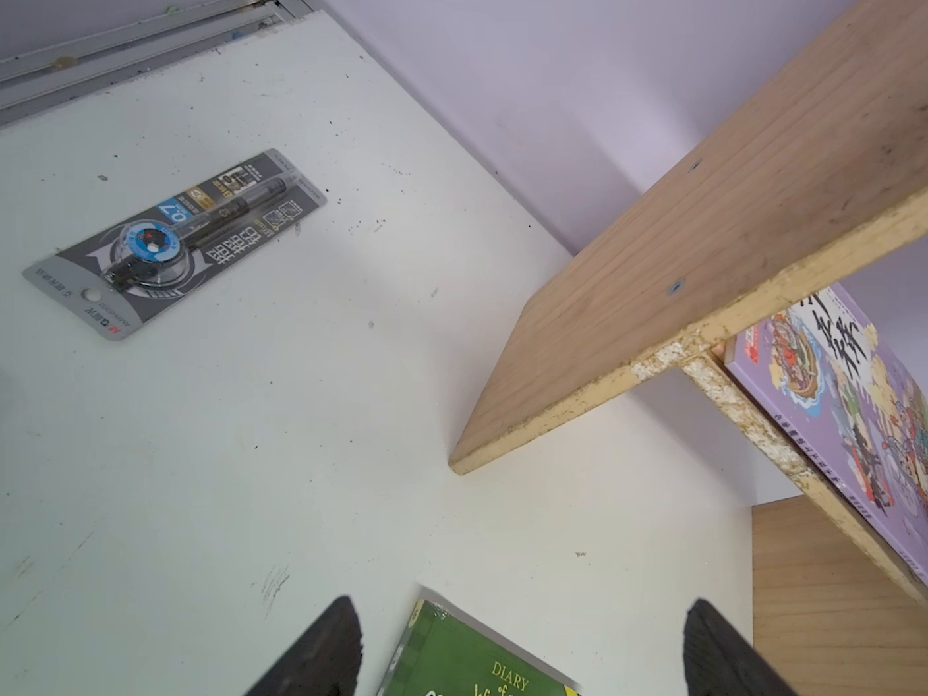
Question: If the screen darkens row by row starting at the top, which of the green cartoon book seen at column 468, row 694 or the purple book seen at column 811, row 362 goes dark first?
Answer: the purple book

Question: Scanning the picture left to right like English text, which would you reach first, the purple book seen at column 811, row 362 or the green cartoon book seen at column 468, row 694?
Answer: the green cartoon book

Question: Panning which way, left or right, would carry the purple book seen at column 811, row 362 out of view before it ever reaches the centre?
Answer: left

